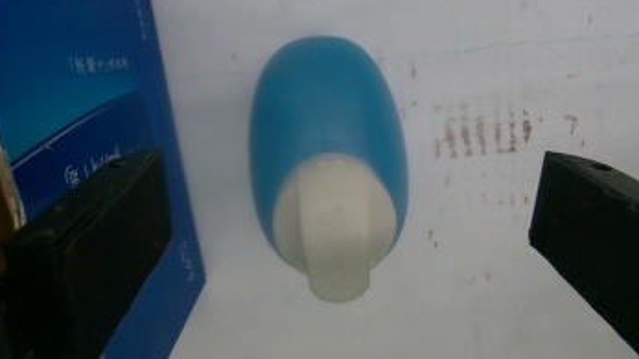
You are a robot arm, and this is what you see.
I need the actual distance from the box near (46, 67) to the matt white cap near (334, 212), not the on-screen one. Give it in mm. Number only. 130
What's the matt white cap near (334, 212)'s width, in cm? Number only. 3.3
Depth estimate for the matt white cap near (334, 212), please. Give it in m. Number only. 0.103
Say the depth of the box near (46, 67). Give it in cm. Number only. 15.5
